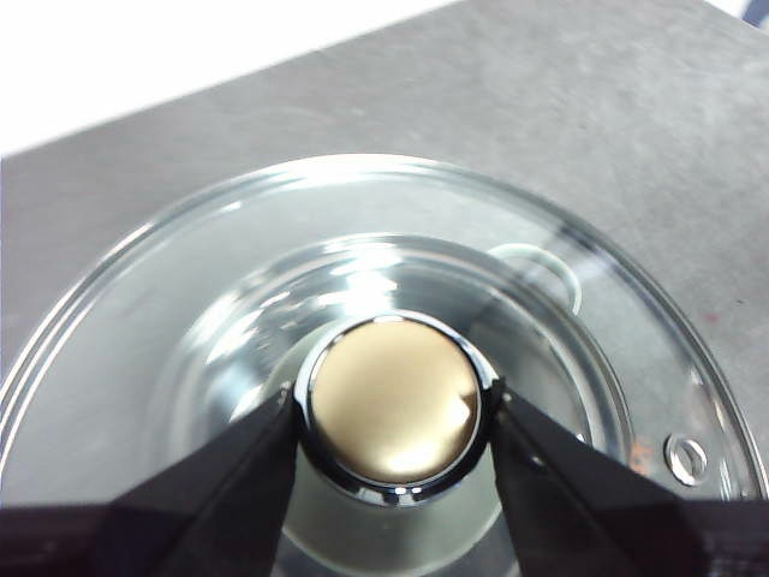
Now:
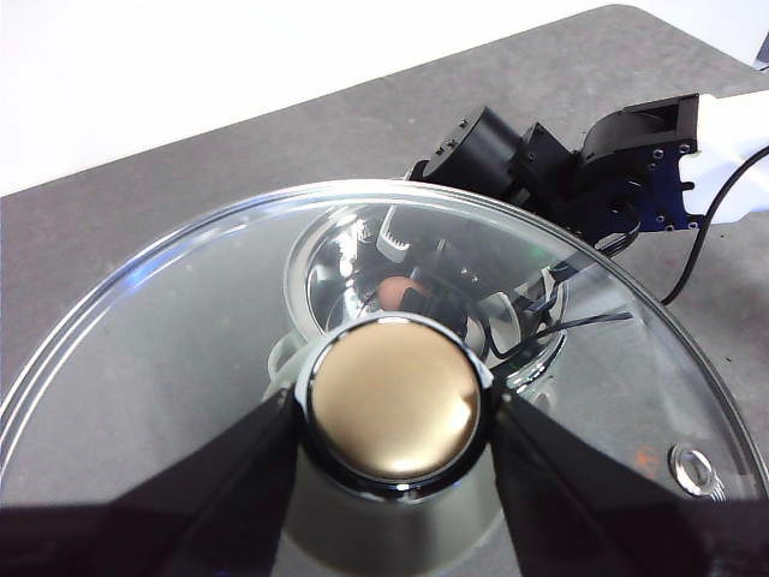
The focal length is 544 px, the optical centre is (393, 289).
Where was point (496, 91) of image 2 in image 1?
[466, 70]
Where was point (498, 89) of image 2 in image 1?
[467, 66]
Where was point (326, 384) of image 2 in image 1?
moved
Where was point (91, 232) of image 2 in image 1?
out of view
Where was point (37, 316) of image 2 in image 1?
out of view
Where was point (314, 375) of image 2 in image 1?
moved
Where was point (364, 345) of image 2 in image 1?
moved
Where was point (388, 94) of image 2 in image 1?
[326, 74]
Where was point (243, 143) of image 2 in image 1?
[125, 148]
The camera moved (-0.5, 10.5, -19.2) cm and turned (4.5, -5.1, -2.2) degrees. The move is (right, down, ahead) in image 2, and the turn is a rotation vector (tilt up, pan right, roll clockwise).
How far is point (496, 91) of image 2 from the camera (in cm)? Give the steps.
Match in image 1: (466, 70)
Lens distortion: small
Corrected for the turn = (466, 70) rotated by (-4.5, 5.1, 2.2) degrees = (521, 119)
Parallax in y = 119 - 91 = 28 px
Pixels from centre = 119 - 289 = -170 px
Depth = (focal length * move down - pixels from centre * move ahead) / parallax = (544 * 10.5 - (-170) * (-19.2)) / 28 = (5712 - 3264) / 28 = 2448 / 28 = 87.4 cm
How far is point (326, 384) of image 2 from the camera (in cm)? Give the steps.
Match in image 1: it moved, so can't triangulate
Depth: about 11.8 cm
